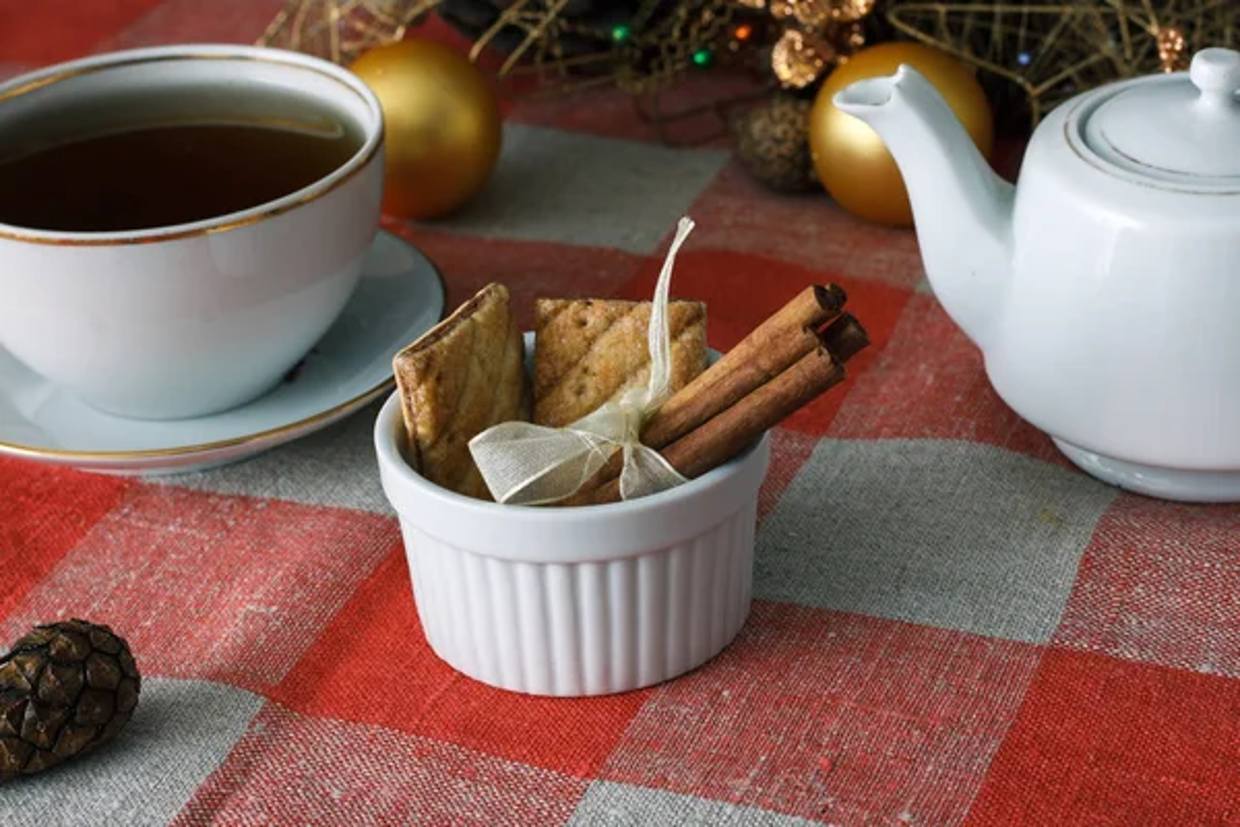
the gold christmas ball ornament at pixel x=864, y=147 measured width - 57 millimetres.
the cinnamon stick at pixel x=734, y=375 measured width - 10 millimetres.
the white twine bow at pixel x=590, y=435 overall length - 75 millimetres.
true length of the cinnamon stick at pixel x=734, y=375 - 80 millimetres.
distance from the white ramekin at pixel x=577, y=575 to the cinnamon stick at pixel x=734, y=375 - 59 millimetres.
